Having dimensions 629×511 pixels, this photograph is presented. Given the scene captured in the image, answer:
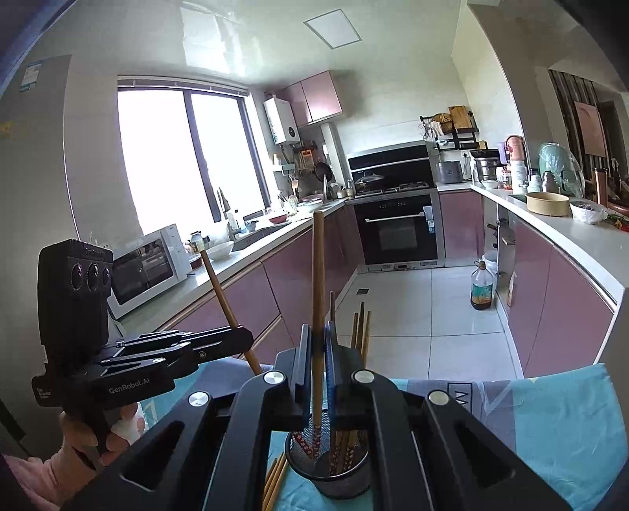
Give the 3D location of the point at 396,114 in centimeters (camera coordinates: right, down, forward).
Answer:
(86.6, -168.9, 209.0)

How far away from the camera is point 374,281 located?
2.27 m

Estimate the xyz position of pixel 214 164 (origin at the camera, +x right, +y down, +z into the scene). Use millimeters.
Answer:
(-850, -901, 1753)

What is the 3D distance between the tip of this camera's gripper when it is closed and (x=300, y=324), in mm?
1347

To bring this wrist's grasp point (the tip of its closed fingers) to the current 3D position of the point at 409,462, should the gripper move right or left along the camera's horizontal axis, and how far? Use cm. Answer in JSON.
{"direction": "right", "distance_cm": 2.2}

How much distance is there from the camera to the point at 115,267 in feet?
2.20

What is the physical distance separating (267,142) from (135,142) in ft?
4.43

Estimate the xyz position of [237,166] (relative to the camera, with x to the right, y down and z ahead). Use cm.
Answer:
(-73.0, -97.7, 200.7)

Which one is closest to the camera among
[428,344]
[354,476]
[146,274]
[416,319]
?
[354,476]

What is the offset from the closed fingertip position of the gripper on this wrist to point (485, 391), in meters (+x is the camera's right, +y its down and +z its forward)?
(0.239, 0.133, 0.119)

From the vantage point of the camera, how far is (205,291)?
0.84 meters

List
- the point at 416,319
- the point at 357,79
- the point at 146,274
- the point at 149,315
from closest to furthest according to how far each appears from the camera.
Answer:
the point at 149,315, the point at 146,274, the point at 416,319, the point at 357,79

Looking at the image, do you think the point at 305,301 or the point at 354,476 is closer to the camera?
the point at 354,476

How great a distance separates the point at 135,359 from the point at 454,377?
132.7cm

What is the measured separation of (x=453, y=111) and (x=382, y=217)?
146.0 centimetres

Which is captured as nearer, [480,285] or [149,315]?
[149,315]

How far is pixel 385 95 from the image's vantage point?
2.03m

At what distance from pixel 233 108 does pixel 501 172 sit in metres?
2.40

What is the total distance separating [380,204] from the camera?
2.12 metres

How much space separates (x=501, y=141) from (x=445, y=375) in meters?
1.77

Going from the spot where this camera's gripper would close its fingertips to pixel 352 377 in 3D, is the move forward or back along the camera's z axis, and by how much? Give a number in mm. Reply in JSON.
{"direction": "back", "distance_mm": 51}

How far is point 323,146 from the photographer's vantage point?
2555 millimetres

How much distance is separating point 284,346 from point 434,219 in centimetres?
166.3

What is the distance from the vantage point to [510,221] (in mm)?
1028

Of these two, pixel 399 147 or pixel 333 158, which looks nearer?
pixel 399 147

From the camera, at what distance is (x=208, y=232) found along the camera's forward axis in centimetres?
148.9

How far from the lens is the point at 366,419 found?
6.6cm
